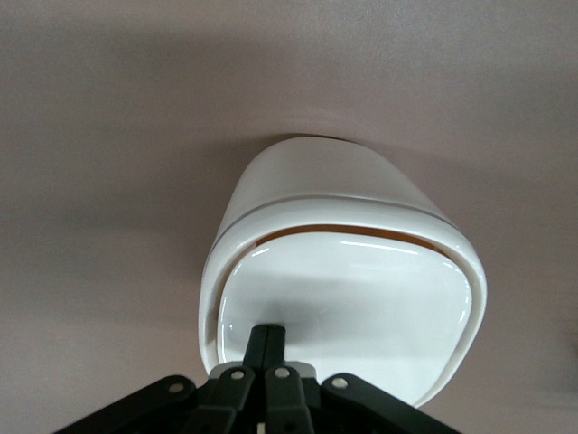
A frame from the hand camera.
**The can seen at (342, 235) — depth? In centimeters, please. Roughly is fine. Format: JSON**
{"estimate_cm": 14}

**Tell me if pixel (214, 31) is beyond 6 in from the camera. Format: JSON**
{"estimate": true}

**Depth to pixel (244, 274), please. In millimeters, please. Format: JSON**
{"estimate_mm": 145}

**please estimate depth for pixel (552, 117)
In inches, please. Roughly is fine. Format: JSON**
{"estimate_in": 10}

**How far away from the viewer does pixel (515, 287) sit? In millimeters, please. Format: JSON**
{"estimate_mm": 322}

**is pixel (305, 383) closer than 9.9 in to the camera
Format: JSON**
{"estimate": true}

